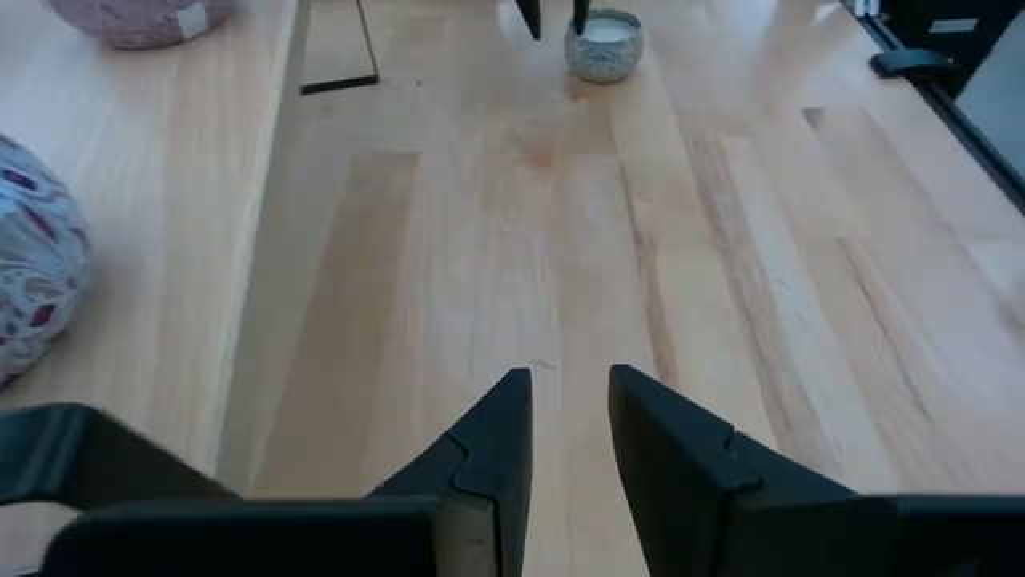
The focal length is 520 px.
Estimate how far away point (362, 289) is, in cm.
29.8
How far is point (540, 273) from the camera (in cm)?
29.9
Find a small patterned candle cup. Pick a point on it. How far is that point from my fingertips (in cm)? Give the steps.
Where the fingertips would meet: pixel (565, 384), depth ~ 11.0 cm
Small patterned candle cup: pixel (606, 48), depth ~ 40.0 cm
Forward = object depth - fingertip depth = 40.0 - 11.0 = 29.0 cm
Right of the fingertips ~ 5.9 cm
Down from the fingertips ~ -20.9 cm
Straight-line distance = sqrt(forward**2 + right**2 + down**2) = sqrt(29.0**2 + 5.9**2 + (-20.9)**2) = 36.2 cm
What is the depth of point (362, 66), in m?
0.450
